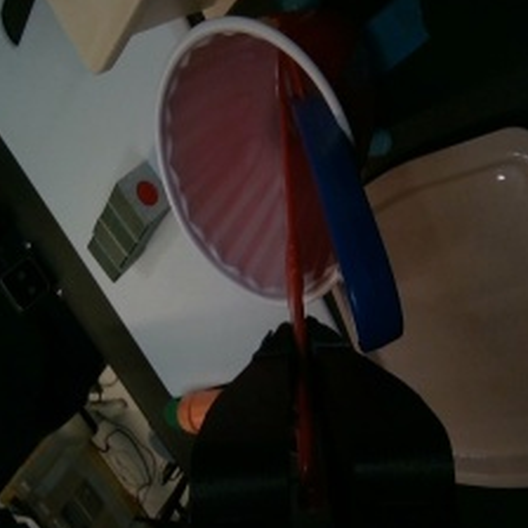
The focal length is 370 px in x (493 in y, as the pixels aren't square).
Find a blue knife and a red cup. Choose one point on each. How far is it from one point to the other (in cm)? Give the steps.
Blue knife: at (345, 208), depth ≈ 11.3 cm
Red cup: at (225, 161), depth ≈ 20.4 cm
Offset across the image ≈ 6.3 cm
Depth offset = 20.4 - 11.3 = 9.1 cm
Total distance = sqrt(offset across the image^2 + depth offset^2) = sqrt(6.3^2 + 9.1^2) = 11.1 cm
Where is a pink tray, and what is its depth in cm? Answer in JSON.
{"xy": [486, 279], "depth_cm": 25.1}
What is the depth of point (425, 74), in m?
0.213
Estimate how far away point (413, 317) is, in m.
0.289
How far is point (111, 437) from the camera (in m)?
2.008
